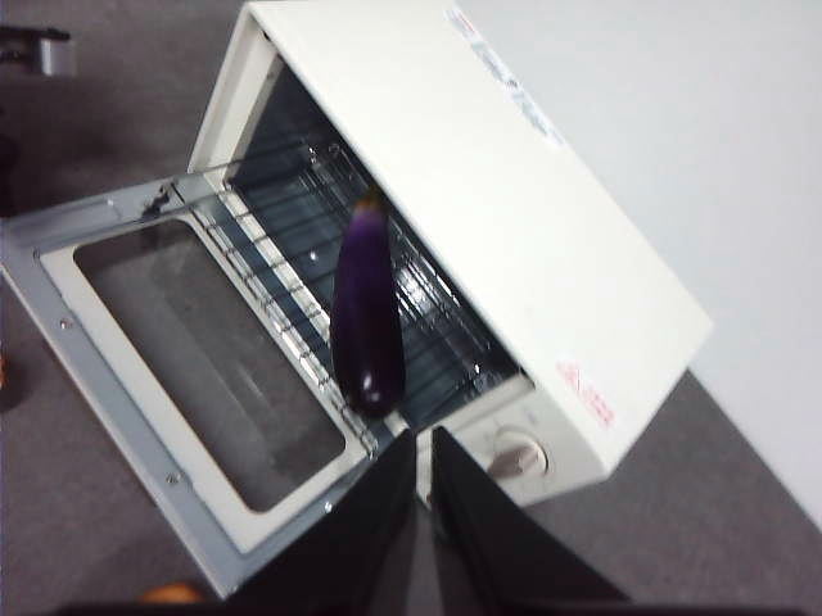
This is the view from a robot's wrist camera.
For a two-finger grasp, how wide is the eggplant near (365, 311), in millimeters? 47
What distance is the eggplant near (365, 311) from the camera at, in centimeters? 40.2
